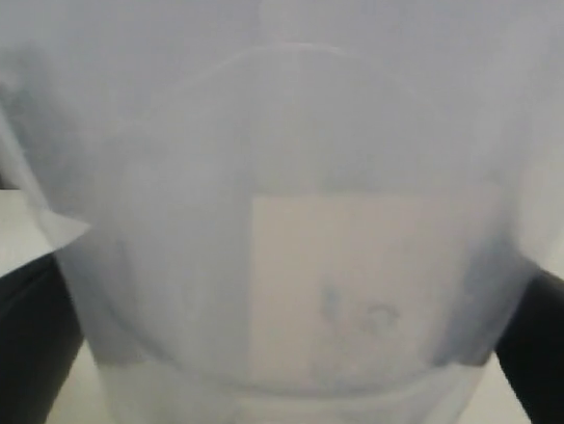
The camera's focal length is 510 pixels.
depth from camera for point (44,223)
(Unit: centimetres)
25.6 cm
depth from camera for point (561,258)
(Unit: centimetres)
25.2 cm
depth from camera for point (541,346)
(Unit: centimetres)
9.0 cm
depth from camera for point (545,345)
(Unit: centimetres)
8.9 cm
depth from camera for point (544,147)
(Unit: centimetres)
26.8 cm
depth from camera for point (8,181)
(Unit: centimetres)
28.2 cm
